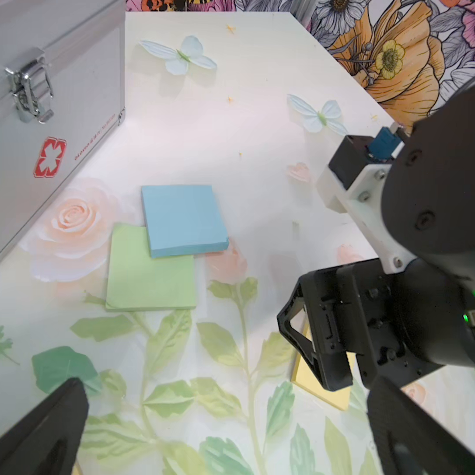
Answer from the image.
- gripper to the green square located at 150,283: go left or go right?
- left
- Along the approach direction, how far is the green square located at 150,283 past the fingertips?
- 156mm
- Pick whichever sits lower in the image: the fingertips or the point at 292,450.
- the point at 292,450
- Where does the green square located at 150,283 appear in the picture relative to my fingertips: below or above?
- above
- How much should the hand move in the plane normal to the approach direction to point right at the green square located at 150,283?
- left by 73mm; down by 75mm
